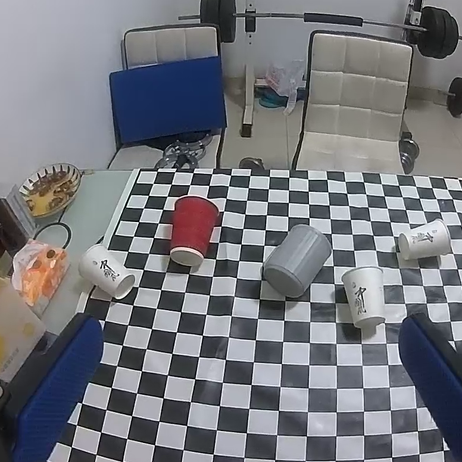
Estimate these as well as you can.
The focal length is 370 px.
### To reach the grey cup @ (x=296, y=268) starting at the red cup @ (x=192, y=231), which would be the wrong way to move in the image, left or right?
Left

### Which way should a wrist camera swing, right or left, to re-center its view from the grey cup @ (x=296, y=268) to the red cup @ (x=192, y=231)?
Left

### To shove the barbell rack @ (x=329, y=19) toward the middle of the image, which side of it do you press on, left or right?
Right

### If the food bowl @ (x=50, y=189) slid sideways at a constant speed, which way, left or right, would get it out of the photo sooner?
Left

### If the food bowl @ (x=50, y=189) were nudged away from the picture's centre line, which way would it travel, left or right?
Left

